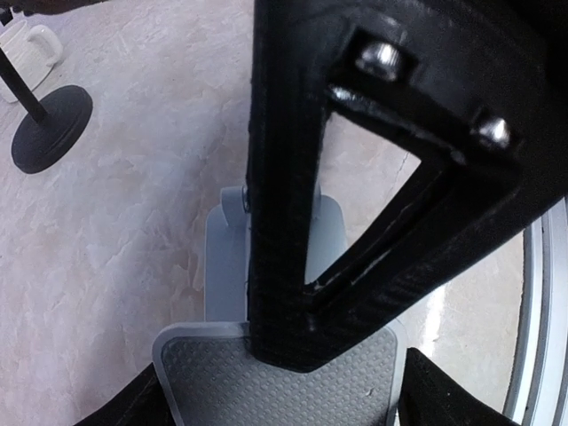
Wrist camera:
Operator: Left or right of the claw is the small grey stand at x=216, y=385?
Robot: left
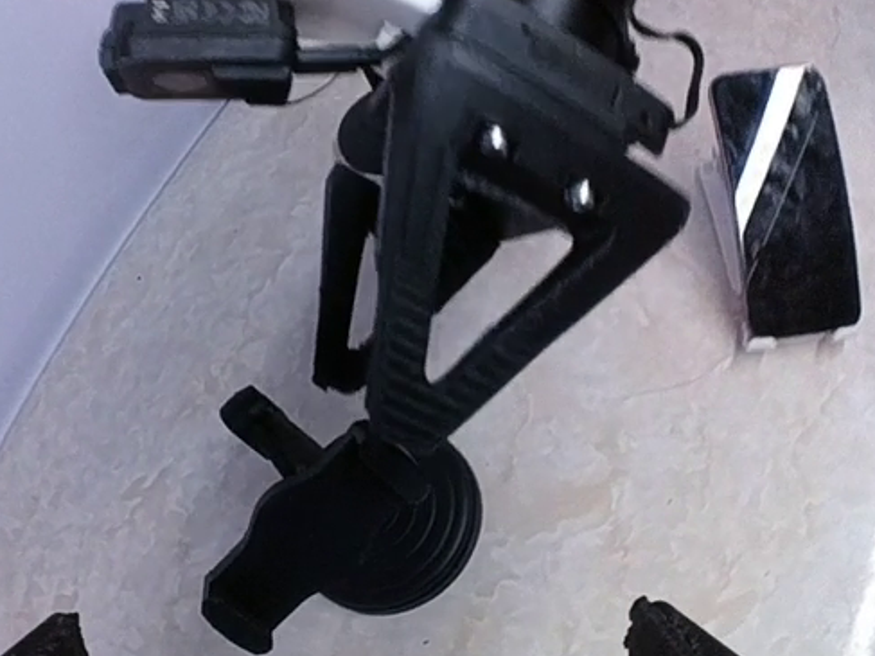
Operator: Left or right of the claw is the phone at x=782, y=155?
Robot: right
